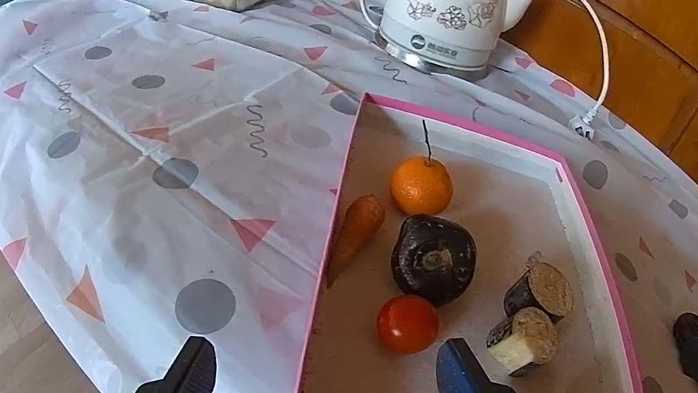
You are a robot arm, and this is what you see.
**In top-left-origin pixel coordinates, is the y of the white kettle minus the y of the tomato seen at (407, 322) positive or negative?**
negative

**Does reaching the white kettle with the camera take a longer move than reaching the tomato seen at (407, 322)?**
yes

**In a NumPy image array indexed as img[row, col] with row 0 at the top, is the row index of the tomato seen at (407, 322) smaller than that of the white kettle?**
no

